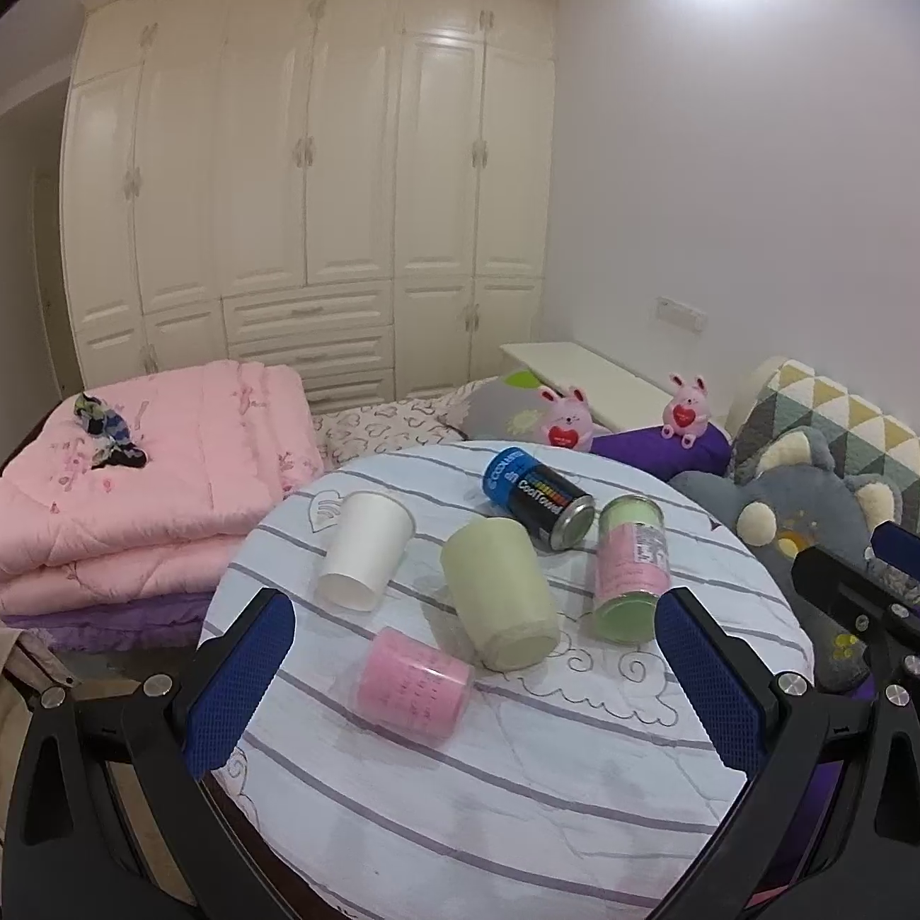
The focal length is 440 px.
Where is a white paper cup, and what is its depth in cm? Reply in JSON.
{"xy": [373, 531], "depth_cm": 35.2}
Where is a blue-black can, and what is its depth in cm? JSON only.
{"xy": [553, 509], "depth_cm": 40.3}
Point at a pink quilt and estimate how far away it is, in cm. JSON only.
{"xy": [129, 538], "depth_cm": 63.4}
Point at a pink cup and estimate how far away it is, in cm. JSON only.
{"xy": [412, 688], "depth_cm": 23.8}
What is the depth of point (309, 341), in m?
1.838
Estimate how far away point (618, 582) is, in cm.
31.6
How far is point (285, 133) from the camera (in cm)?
131.0
